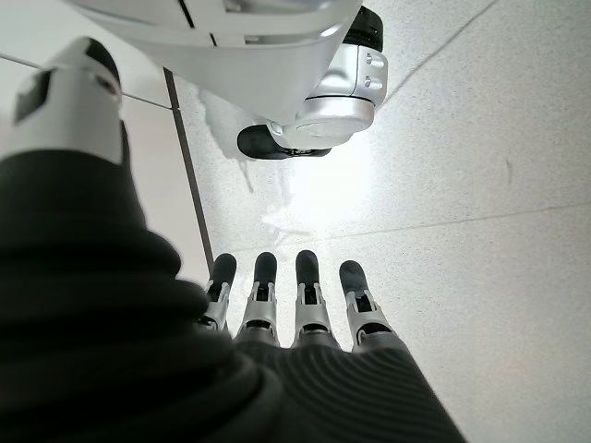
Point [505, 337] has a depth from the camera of 24.5 in.
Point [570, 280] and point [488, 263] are 6.6 in apart.
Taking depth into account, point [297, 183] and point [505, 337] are 21.4 in apart.
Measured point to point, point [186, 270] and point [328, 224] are 11.2 in apart.
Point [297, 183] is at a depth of 22.4 in.
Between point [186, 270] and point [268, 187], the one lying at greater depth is point [268, 187].
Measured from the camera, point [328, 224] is 23.0 in away.
